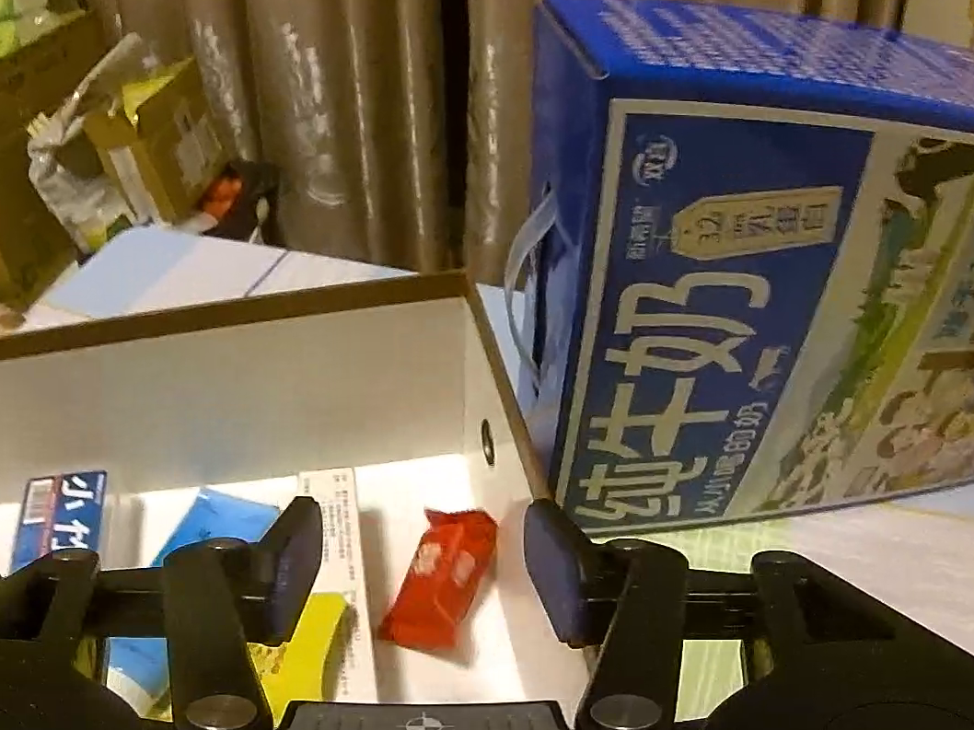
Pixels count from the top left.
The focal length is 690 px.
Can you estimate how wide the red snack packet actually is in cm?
3.0 centimetres.

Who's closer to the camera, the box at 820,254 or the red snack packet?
The box.

